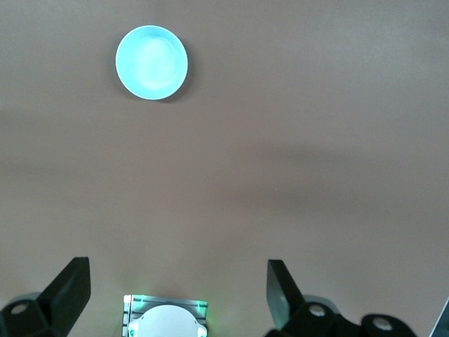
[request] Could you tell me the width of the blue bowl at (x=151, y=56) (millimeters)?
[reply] I'd estimate 121 mm.
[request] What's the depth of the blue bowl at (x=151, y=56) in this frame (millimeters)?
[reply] Roughly 537 mm.
